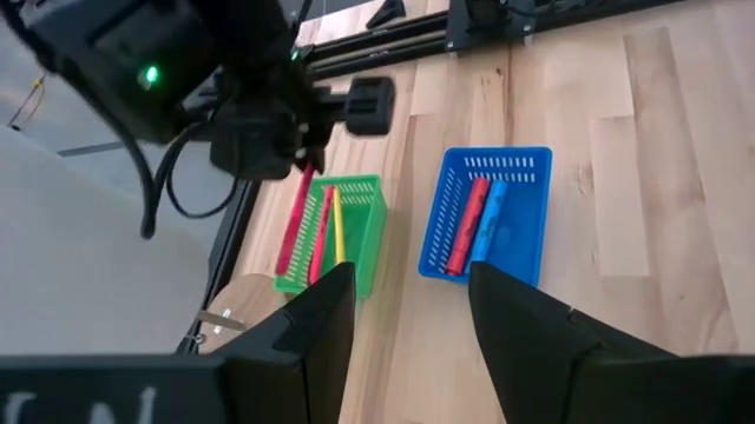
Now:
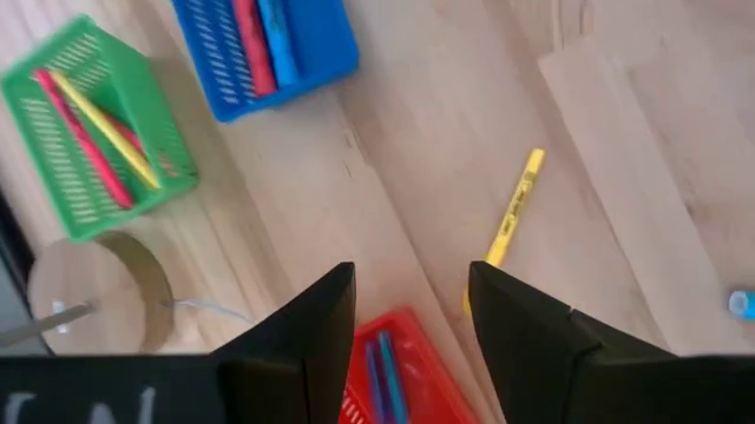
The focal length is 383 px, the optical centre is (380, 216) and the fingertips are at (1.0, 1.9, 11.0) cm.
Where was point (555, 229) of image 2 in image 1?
out of view
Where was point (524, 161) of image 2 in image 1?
out of view
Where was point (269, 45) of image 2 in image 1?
[473, 244]
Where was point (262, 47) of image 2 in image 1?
[468, 243]
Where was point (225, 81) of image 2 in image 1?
[435, 250]
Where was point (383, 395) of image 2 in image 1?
out of view
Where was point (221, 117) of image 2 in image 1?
[420, 268]
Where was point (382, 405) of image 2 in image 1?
out of view
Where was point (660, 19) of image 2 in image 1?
out of view
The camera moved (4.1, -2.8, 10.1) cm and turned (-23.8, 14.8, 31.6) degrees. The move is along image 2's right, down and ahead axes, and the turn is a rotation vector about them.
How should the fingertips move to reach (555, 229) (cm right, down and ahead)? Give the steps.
Match in image 1: out of view, so can't triangulate
Depth ≈ 28.0 cm
Right of the camera = (x - centre x) × depth / focal length = (555 - 380) × 28.0 / 383 = 12.8 cm
Down from the camera = (y - centre y) × depth / focal length = (229 - 216) × 28.0 / 383 = 1.0 cm
From the fingertips = (right, down, depth) - fingertips = (12.8, 1.0, 28.0) - (1.0, 1.9, 11.0) = (11.8, -0.9, 17.0) cm
Between the fingers? no
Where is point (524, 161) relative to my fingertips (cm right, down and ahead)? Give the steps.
Match in image 1: out of view, so can't triangulate
Depth ≈ 27.9 cm
Right of the camera = (x - centre x) × depth / focal length = (524 - 380) × 27.9 / 383 = 10.5 cm
Down from the camera = (y - centre y) × depth / focal length = (161 - 216) × 27.9 / 383 = -4.0 cm
From the fingertips = (right, down, depth) - fingertips = (10.5, -4.0, 27.9) - (1.0, 1.9, 11.0) = (9.5, -5.9, 16.9) cm
Between the fingers? no
